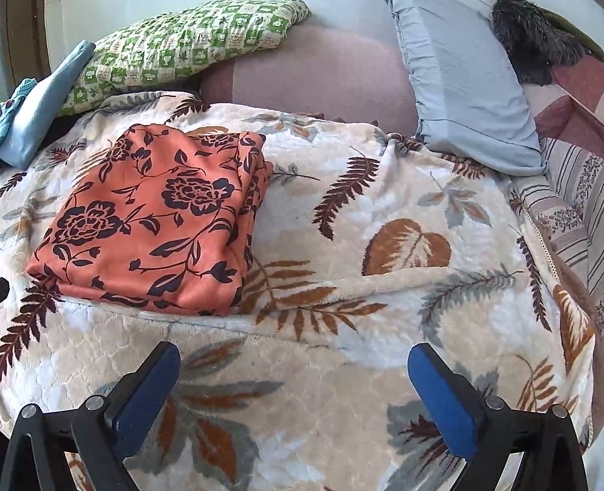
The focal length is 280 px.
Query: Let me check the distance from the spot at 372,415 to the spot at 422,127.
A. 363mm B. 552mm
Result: B. 552mm
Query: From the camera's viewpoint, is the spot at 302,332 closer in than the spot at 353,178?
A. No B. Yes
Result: B. Yes
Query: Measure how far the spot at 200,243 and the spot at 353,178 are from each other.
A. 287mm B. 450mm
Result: A. 287mm
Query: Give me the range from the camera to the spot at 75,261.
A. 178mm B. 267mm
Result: A. 178mm
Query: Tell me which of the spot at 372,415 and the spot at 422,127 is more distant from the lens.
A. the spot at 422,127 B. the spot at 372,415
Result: A. the spot at 422,127
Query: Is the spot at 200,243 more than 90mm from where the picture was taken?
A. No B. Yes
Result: B. Yes
